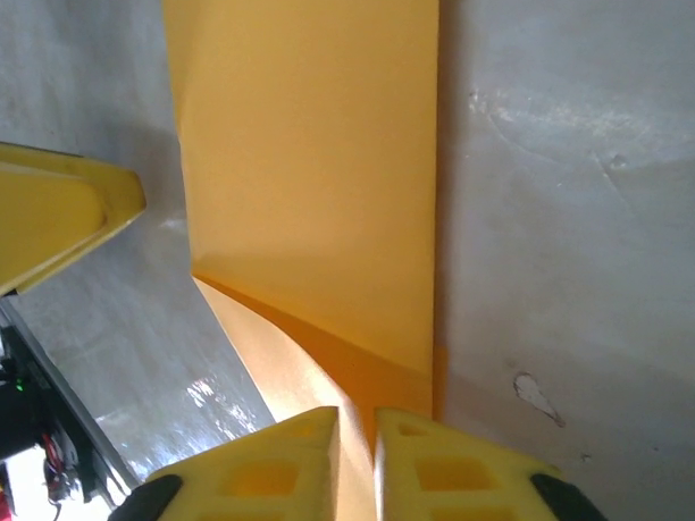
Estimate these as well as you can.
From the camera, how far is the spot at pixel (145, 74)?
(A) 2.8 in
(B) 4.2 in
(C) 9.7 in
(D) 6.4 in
D
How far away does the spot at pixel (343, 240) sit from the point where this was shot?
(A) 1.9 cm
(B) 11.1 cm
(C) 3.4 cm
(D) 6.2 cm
B
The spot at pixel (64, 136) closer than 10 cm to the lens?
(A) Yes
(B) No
B
